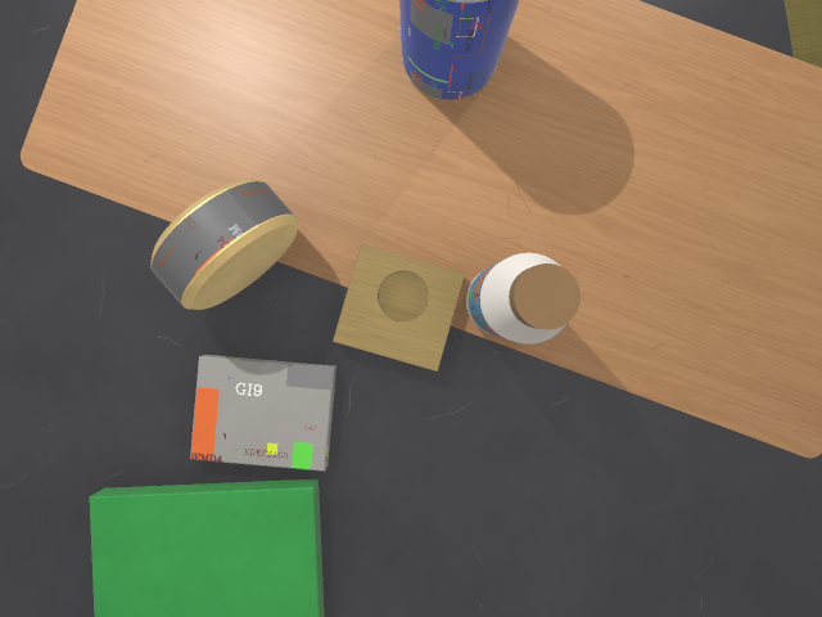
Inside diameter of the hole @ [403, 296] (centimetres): 3
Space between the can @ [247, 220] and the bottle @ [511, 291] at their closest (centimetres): 12
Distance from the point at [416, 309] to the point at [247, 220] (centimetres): 13
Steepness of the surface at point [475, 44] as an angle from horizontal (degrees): 90
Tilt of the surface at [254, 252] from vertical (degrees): 0
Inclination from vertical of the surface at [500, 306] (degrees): 24
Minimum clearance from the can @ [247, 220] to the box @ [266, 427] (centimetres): 4
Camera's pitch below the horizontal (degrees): 90
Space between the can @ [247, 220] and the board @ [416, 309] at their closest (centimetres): 4
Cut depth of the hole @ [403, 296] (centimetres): 1
